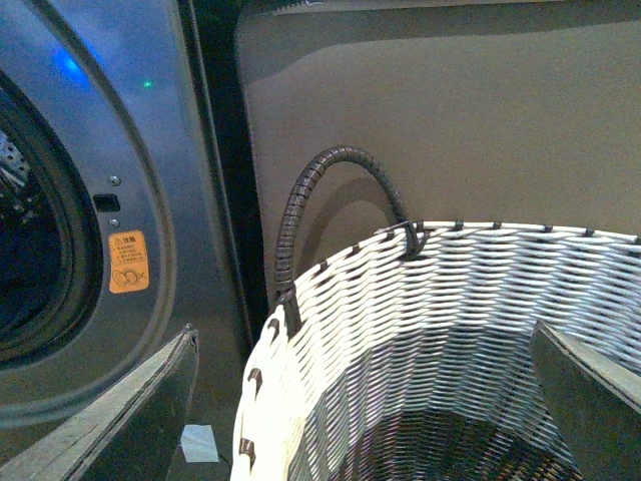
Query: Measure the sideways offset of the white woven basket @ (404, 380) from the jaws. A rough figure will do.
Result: 3 inches right.
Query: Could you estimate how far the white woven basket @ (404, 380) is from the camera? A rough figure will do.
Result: About 17 inches.
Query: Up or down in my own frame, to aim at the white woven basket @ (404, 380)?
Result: Down.
